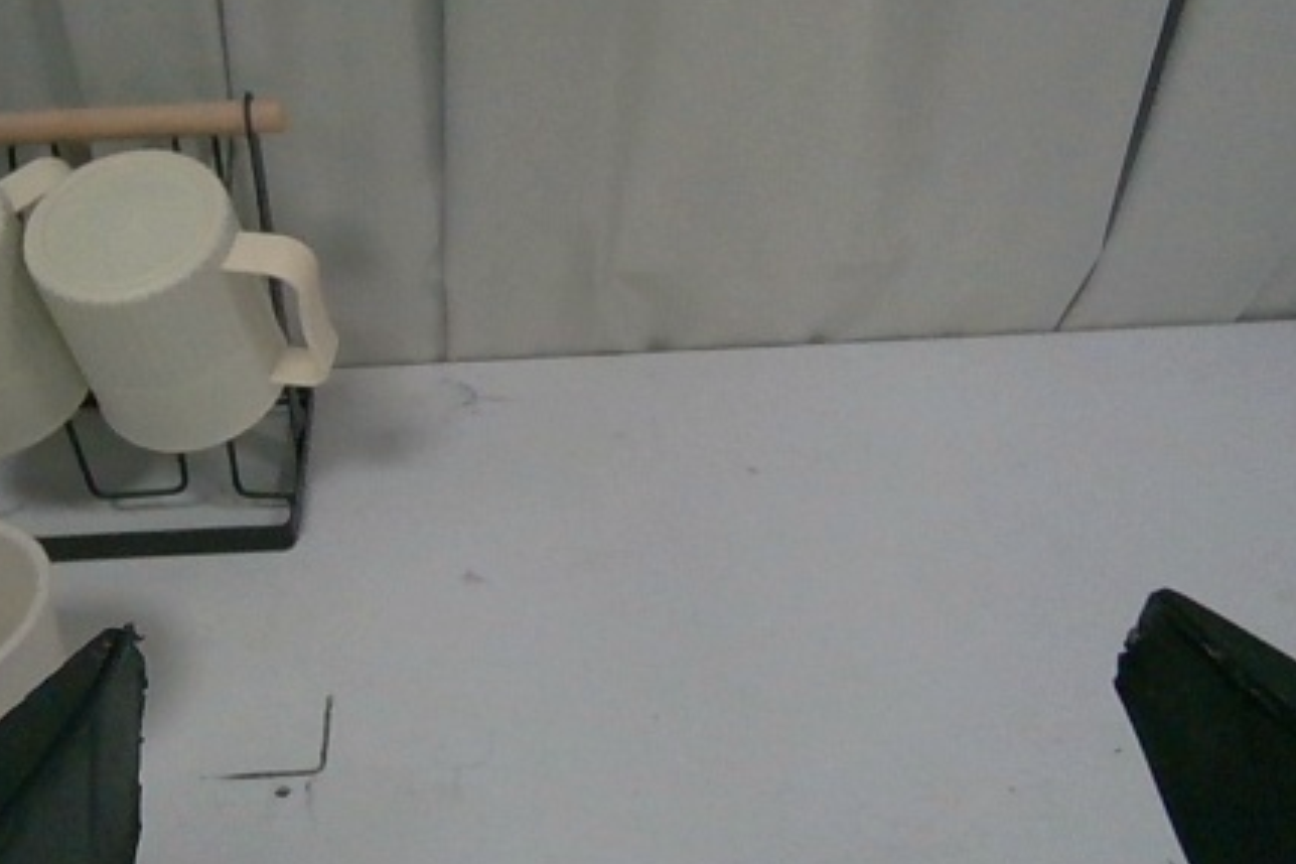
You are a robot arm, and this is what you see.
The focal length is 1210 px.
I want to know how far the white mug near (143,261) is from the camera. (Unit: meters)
The white mug near (143,261) sits about 0.422 meters away.
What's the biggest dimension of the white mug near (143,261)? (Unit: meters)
About 0.117 meters, I think.
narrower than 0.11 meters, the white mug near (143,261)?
yes
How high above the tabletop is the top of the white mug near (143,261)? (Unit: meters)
Its top is 0.171 meters up.
